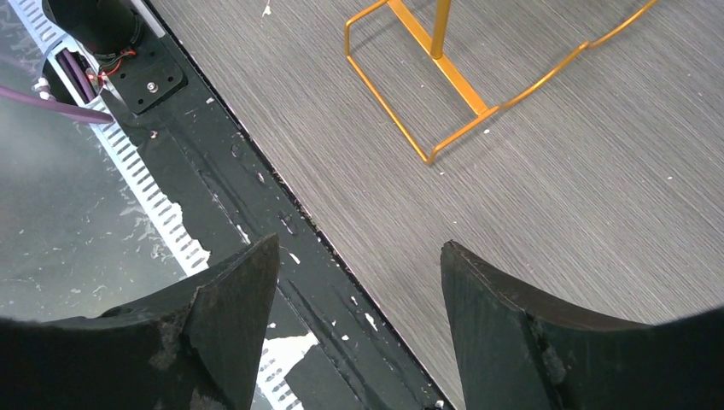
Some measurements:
> camera to the spot at <408, 303> distance pls
Roughly is fine. Reply in plain English.
The depth is 14 in.
> Compare the depth of the spot at <71, 90> and the spot at <282, 289>; which is closer to the camera? Reply in plain English.
the spot at <282, 289>
> How far away from the viewer does the spot at <369, 81> sit? Roughly is fine. Reply in plain English.
The depth is 15 in.
> Where along the depth axis is the spot at <215, 373>, counting from the camera? Roughly is fine. Reply in plain English.
Its depth is about 4 in.
> Camera distance of the spot at <567, 106>? Roughly is fine. Reply in plain English.
Somewhere near 14 in.
> i need the depth for the spot at <273, 319>
Roughly is fine. Reply in plain English.
The depth is 14 in.
